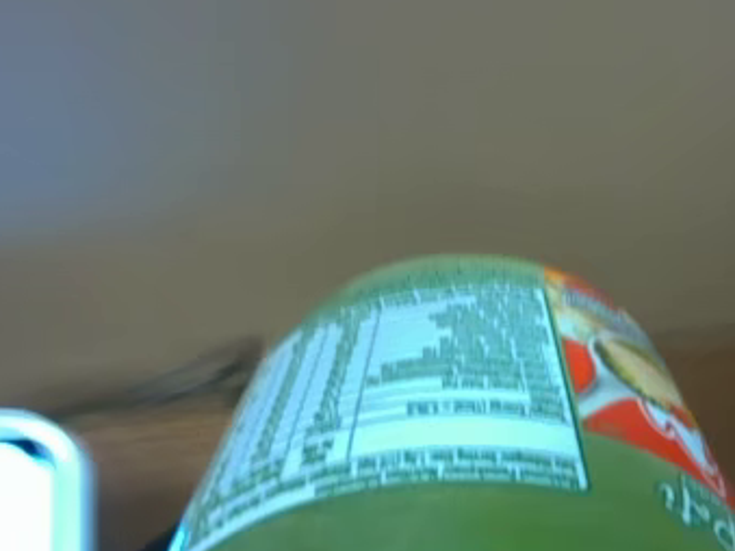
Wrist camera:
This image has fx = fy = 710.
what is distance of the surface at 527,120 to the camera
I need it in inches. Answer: approximately 11.8 in
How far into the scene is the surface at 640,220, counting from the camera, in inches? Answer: approximately 14.6 in
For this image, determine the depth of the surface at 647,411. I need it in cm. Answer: approximately 7.6 cm
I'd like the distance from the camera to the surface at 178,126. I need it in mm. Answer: approximately 268 mm
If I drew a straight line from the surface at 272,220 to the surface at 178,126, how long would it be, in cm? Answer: approximately 6.0 cm
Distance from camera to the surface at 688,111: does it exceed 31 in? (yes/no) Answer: no
